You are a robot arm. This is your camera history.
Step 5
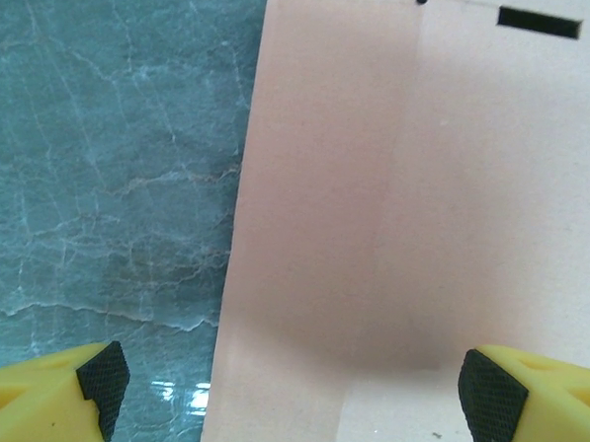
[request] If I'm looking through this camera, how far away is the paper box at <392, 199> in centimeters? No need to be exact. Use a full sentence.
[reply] The range from the camera to the paper box at <392, 199> is 10 cm.
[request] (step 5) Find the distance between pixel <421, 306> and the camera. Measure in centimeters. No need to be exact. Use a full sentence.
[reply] Looking through the camera, pixel <421, 306> is about 10 cm away.
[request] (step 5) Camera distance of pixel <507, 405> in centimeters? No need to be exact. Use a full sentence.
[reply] Pixel <507, 405> appears at a camera distance of 8 cm.
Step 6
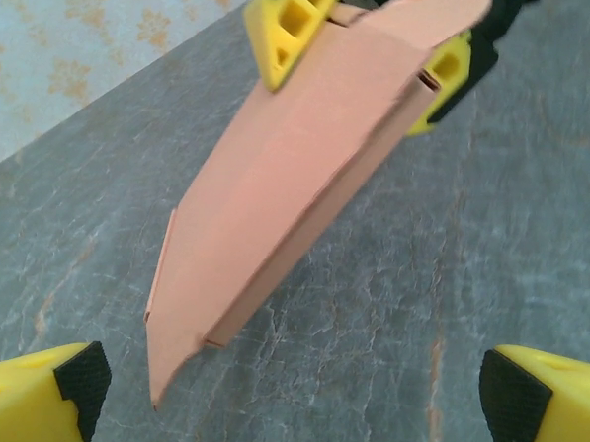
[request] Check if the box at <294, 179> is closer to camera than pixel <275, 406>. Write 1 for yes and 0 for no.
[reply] 1
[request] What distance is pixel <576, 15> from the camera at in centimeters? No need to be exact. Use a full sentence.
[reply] From the lens, pixel <576, 15> is about 39 cm away.
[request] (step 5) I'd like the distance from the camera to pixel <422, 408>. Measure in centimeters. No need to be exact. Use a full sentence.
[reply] Along the camera's viewing axis, pixel <422, 408> is 11 cm out.
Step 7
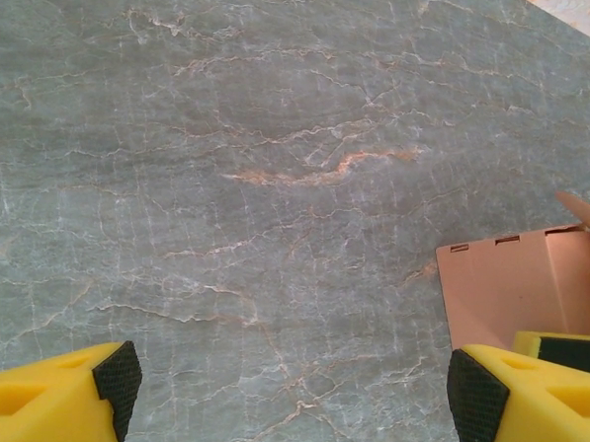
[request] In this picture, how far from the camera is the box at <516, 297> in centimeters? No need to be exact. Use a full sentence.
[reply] The camera sees the box at <516, 297> at a depth of 27 cm.
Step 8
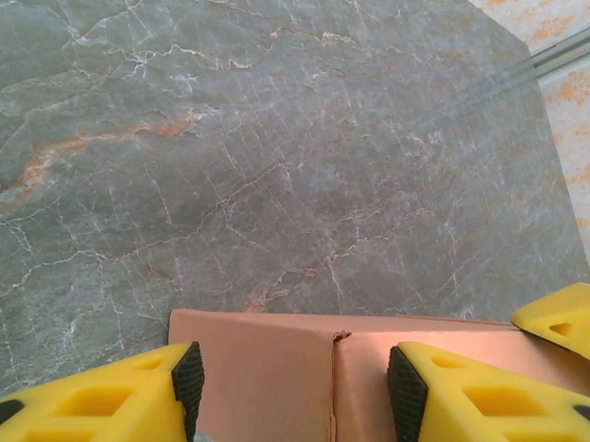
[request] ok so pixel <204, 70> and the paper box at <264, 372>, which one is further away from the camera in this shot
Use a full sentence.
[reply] For pixel <204, 70> versus the paper box at <264, 372>, the deeper object is pixel <204, 70>.
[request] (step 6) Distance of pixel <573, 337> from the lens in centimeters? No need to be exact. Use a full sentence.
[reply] Along the camera's viewing axis, pixel <573, 337> is 19 cm out.
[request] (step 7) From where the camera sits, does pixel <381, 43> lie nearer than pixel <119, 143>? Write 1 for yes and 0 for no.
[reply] 0
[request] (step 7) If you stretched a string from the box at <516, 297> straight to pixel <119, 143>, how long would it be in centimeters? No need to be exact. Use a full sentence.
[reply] A string stretched from the box at <516, 297> to pixel <119, 143> would measure 29 cm.
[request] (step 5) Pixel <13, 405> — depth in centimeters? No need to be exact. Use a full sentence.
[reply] The camera sees pixel <13, 405> at a depth of 6 cm.
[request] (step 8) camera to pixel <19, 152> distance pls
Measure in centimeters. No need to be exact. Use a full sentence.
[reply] The distance from the camera to pixel <19, 152> is 15 cm.
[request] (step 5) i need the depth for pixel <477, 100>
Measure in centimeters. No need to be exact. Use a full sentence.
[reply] The z-distance from the camera to pixel <477, 100> is 10 cm.
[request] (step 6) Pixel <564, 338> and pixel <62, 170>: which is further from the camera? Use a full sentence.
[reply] Given pixel <564, 338> and pixel <62, 170>, the farther one from the lens is pixel <62, 170>.
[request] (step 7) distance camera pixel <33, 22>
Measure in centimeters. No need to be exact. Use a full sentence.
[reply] Pixel <33, 22> lies at roughly 25 cm from the camera.
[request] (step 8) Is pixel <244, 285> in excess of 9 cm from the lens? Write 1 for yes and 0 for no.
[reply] 1
